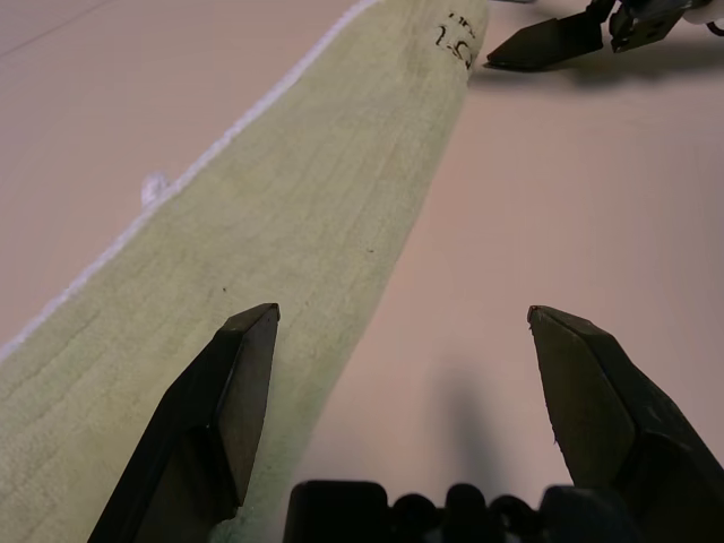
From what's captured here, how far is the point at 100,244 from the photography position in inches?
8.21

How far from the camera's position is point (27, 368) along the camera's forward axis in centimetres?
16.7

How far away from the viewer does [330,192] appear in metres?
0.230

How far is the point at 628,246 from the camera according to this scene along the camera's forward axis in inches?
8.32

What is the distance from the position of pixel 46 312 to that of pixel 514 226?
21.3 cm

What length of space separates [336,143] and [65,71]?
216mm

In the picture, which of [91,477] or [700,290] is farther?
[700,290]

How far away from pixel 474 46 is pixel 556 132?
10.9 cm

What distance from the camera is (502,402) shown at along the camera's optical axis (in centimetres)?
16.3

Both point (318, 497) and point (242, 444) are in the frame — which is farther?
point (242, 444)

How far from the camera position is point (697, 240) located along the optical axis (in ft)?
0.701

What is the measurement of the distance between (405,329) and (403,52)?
22.7cm

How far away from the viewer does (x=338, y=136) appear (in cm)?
25.7

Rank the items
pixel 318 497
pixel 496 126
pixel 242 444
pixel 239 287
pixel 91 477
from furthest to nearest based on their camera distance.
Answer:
pixel 496 126
pixel 239 287
pixel 91 477
pixel 242 444
pixel 318 497

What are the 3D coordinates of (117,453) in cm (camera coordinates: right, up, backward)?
(-8.4, -6.1, -15.0)

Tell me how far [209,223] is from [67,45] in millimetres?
246

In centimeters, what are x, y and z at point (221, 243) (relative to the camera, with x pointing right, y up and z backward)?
(-6.7, 1.4, -20.9)

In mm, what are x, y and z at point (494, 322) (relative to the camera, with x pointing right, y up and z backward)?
(54, -20, -184)

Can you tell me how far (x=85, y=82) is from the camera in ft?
0.993

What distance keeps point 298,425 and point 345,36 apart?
11.75 inches

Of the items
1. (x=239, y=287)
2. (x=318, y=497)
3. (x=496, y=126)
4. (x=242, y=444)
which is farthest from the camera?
(x=496, y=126)

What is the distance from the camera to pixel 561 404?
0.335ft

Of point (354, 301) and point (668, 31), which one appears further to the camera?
point (668, 31)
